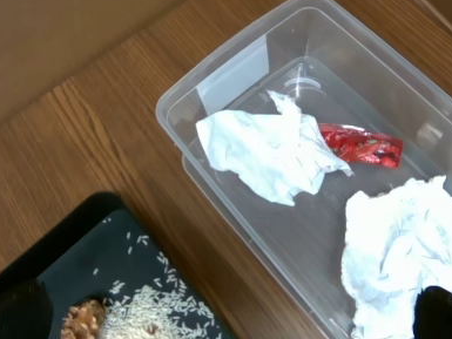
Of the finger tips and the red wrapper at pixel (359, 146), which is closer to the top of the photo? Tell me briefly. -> The red wrapper at pixel (359, 146) is nearer the top of the photo than the finger tips.
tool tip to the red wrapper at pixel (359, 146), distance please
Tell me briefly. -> roughly 12.1 in
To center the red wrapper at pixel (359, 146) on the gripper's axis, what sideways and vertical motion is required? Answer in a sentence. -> The gripper should go 4.8 in right and 2.9 in down.
